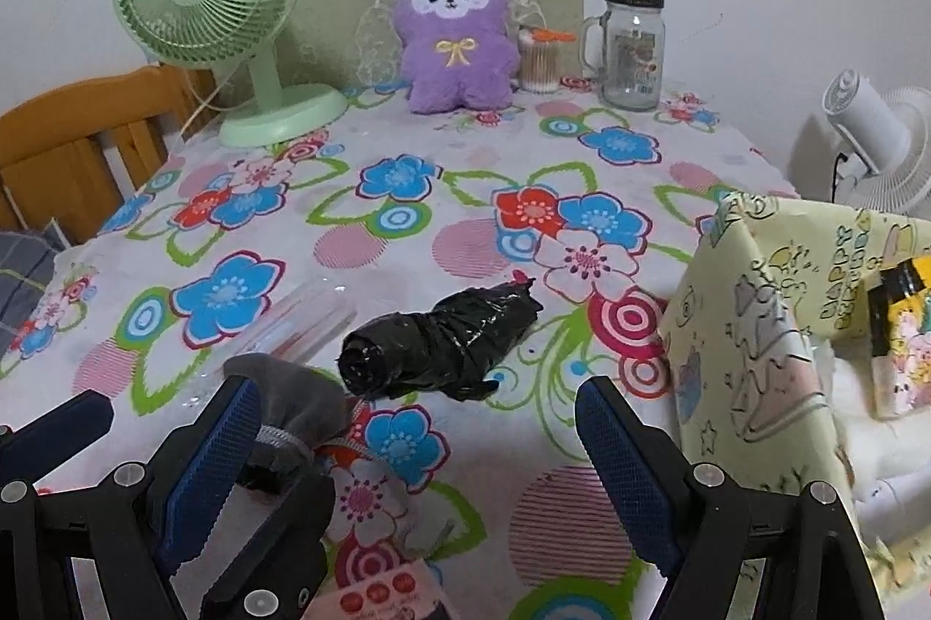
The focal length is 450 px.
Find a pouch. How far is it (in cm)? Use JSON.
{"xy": [290, 403], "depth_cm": 17.8}
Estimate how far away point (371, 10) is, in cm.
55.6
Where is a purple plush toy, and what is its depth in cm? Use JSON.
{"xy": [454, 35], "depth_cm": 45.8}
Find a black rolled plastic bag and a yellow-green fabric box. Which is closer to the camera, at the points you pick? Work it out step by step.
Black rolled plastic bag: pixel (443, 338), depth ≈ 19.8 cm
Yellow-green fabric box: pixel (765, 330), depth ≈ 10.6 cm
Depths: 10.6 < 19.8
Closer to the camera: yellow-green fabric box
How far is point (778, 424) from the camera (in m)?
0.089
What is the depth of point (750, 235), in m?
0.128
